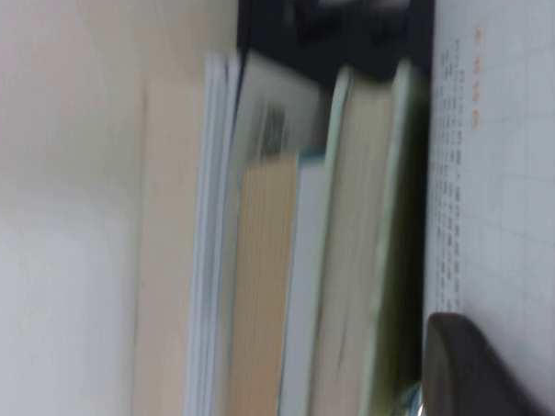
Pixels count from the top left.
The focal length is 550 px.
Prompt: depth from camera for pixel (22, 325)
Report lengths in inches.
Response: 7.6 in.

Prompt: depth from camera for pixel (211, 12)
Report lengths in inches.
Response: 11.1 in.

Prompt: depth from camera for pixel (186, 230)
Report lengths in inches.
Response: 8.9 in.

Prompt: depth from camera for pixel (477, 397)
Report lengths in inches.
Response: 3.1 in.

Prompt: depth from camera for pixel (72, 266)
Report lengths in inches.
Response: 8.3 in.

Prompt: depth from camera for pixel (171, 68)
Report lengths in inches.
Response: 10.1 in.

